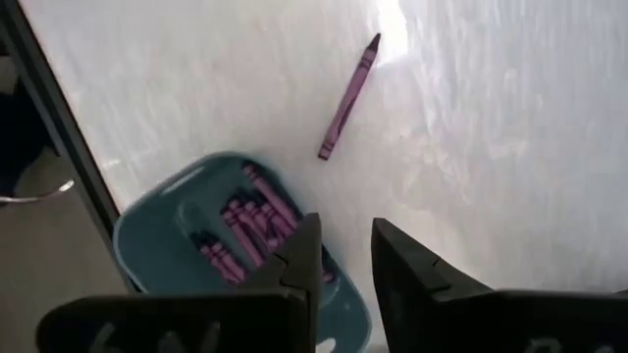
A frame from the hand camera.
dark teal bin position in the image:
(182, 235)
